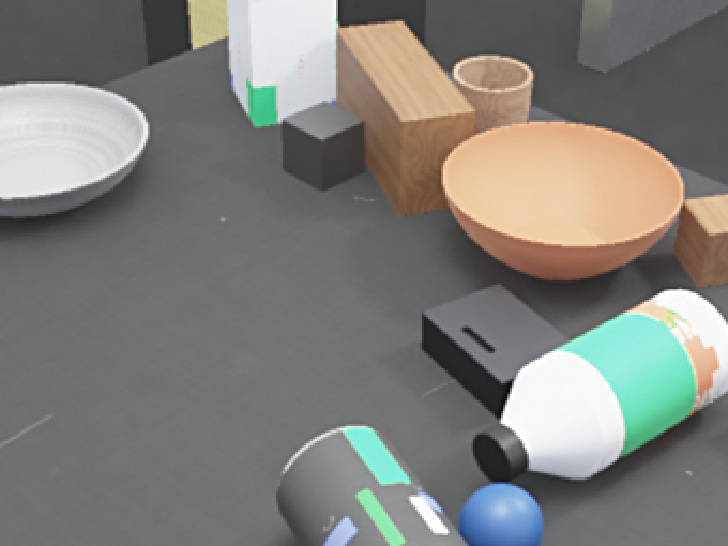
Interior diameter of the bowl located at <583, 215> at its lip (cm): 15.7
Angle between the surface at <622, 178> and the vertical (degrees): 36
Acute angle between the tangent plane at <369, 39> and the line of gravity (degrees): 90
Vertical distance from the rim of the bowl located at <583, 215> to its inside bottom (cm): 5.5
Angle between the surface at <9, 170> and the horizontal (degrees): 0
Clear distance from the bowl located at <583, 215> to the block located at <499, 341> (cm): 2.0
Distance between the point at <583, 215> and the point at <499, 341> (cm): 18.9
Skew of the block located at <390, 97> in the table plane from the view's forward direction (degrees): 18
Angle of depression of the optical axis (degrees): 34
